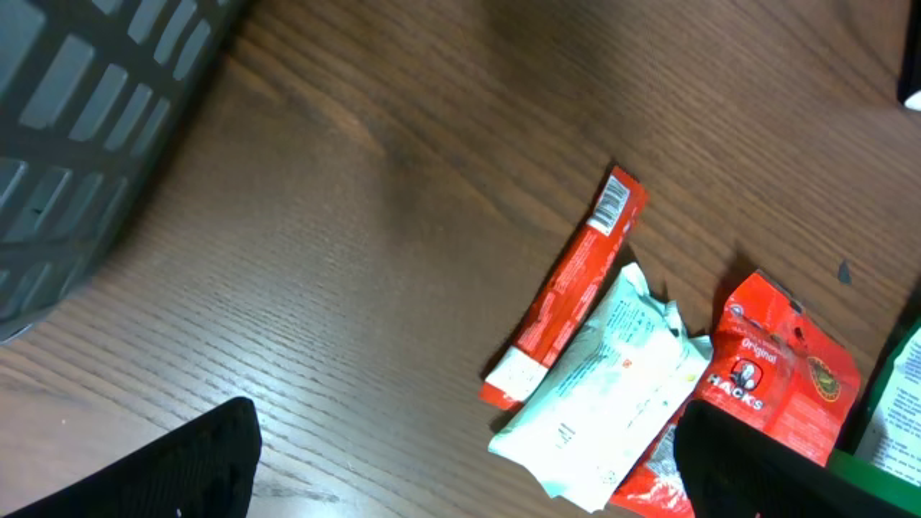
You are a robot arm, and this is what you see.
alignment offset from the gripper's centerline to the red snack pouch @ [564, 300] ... 0.058 m right, 0.067 m down
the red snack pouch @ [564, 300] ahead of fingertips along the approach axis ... 0.161 m
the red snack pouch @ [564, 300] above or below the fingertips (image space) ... above
